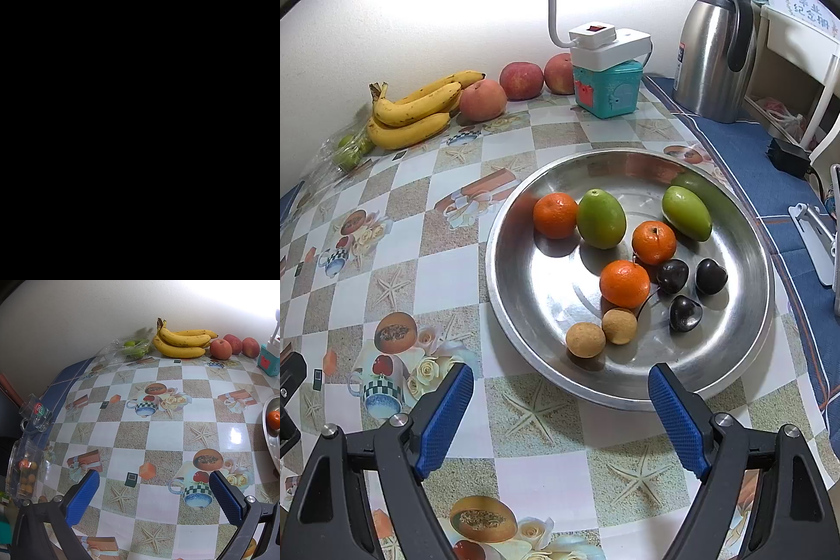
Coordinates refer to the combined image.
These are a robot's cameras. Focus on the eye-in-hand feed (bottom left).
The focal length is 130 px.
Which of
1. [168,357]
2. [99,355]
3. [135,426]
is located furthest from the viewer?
[99,355]

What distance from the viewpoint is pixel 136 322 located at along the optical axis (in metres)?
0.417

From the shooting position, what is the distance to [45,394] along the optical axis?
20.83 inches

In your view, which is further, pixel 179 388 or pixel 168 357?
pixel 168 357

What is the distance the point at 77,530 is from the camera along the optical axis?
0.168m

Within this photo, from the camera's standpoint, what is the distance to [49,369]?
65.6 cm

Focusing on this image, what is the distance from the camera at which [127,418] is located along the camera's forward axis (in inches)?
11.14

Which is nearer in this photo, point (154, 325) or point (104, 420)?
point (104, 420)

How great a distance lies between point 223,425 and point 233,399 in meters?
0.077

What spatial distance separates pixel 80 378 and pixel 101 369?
0.093m

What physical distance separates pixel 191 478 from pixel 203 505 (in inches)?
1.90

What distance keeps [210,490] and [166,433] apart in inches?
4.94

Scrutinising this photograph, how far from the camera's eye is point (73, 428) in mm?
318

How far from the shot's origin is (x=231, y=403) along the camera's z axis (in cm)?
23.0

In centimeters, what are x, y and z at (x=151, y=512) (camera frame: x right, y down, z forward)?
(1.4, 14.0, 16.6)

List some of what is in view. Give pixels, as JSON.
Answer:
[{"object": "clear bag", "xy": [129, 348]}, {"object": "plate", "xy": [270, 439]}, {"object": "glass mug", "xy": [36, 414]}]

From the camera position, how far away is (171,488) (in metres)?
0.178

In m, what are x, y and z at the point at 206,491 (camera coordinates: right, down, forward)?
(0.099, 0.106, 0.159)
